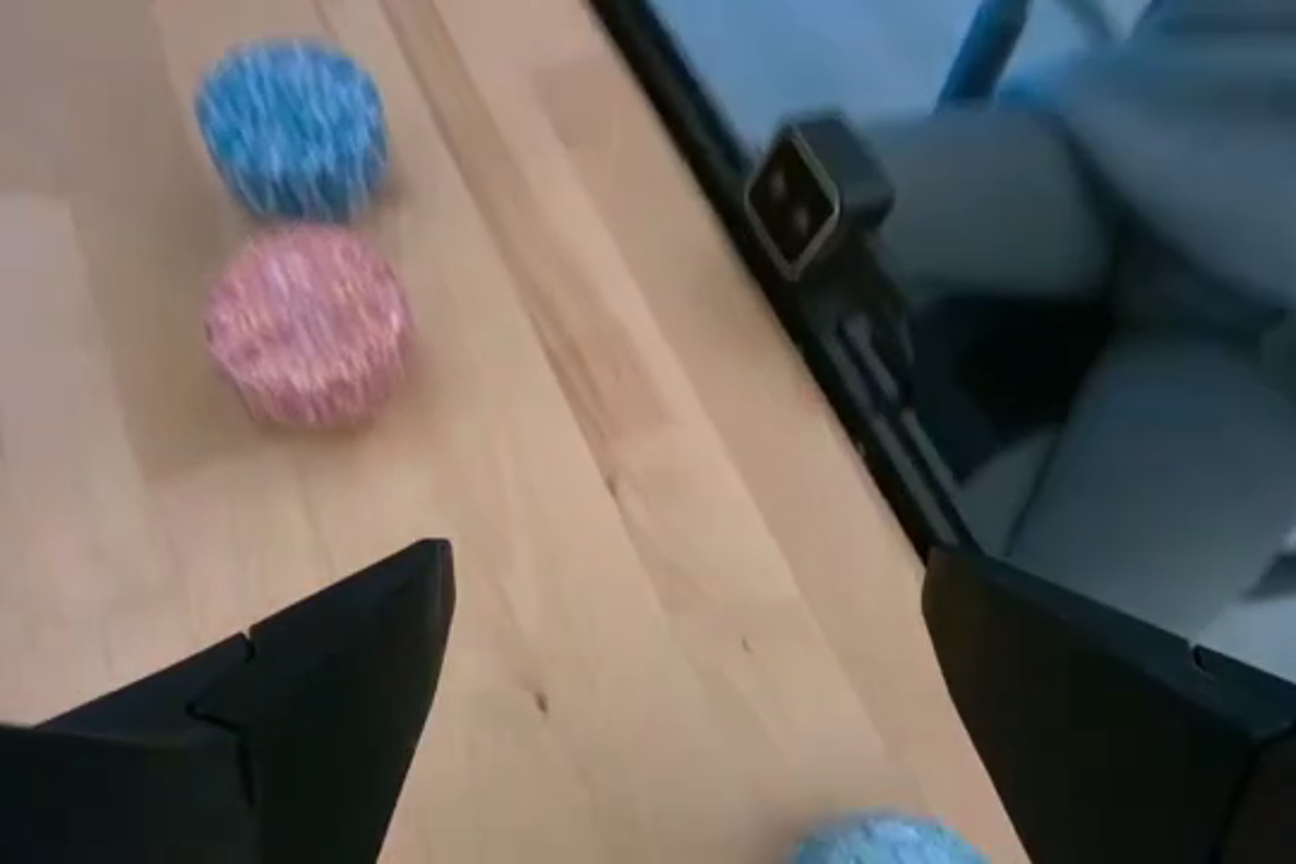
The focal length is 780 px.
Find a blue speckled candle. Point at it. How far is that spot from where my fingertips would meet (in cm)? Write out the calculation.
Where the fingertips would meet: pixel (686, 575), depth ≈ 11.0 cm
Blue speckled candle: pixel (289, 106), depth ≈ 27.9 cm
Forward = object depth − fingertip depth = 27.9 − 11.0 = 16.9 cm
Right of the fingertips ≈ -12.8 cm
Down from the fingertips ≈ -13.9 cm
Straight-line distance = √(forward² + right² + down²) = √(16.9² + (-12.8)² + (-13.9)²) = 25.4 cm
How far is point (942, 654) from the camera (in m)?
0.101
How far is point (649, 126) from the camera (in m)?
0.356
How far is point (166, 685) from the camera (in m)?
0.064
